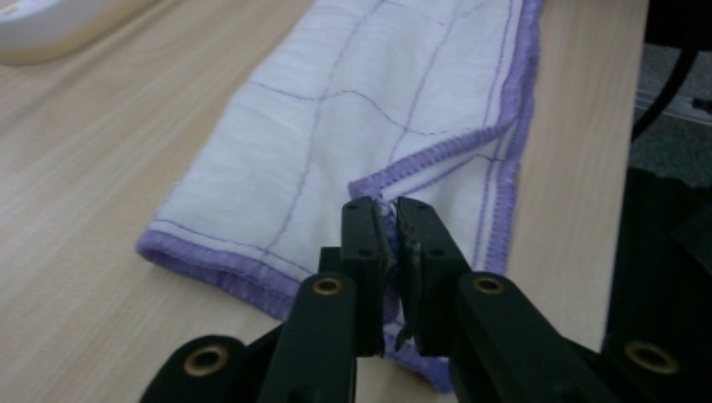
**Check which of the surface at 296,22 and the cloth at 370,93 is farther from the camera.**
the surface at 296,22

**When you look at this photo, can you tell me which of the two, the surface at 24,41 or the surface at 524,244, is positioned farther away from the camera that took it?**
the surface at 24,41

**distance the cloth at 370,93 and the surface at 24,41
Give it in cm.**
~18.7cm

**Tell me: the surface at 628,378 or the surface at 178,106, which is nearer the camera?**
the surface at 628,378

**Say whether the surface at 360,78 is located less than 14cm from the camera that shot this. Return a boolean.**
false

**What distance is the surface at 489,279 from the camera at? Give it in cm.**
~7.0cm

